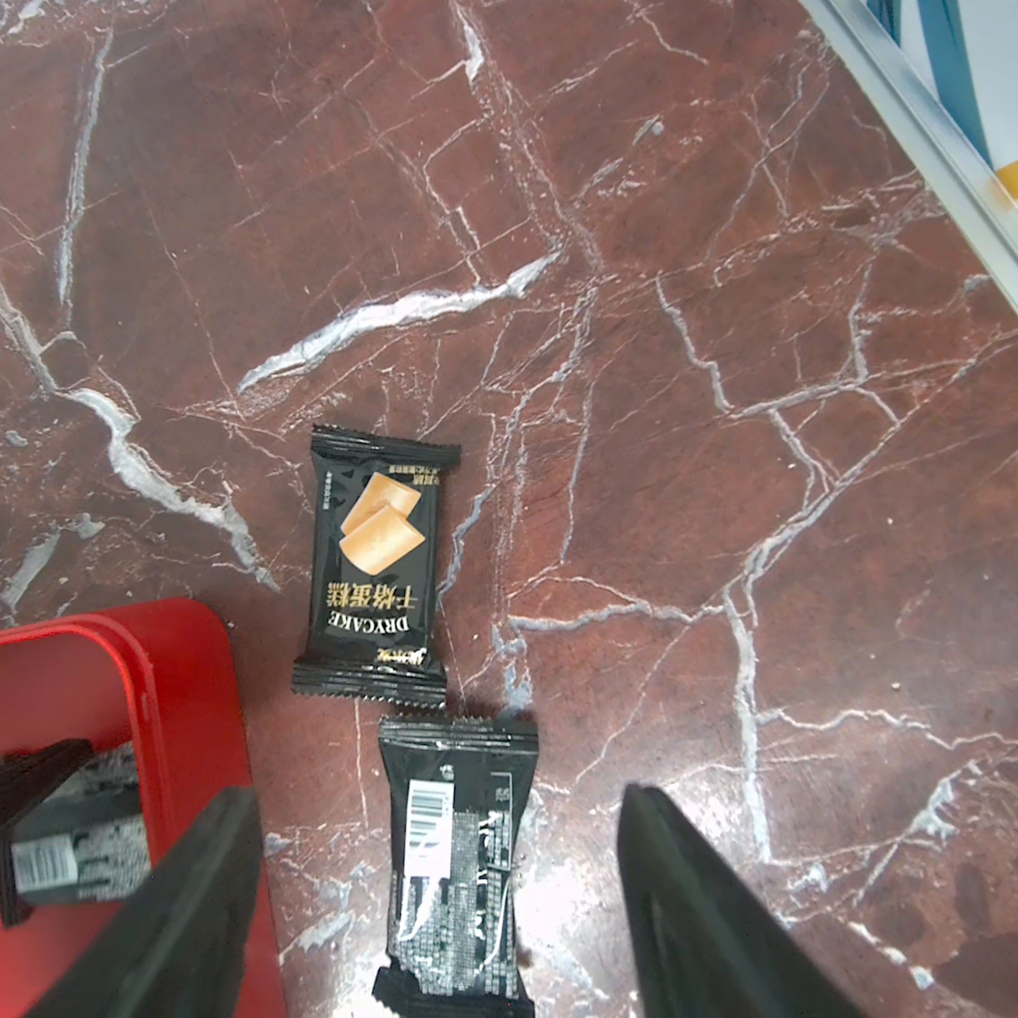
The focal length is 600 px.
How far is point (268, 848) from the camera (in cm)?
22.0
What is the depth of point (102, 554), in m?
0.235
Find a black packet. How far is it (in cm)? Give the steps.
Location: (370, 610)
Edge pixels: (313, 562), (436, 571)
Span in pixels = sqrt((436 - 313)**2 + (571 - 562)**2) = 123 px
Real span ~ 4.4 cm
Depth = focal length * real span / span in pixels = 600 * 4.4 / 123 = 21.5 cm
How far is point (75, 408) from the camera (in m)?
0.242
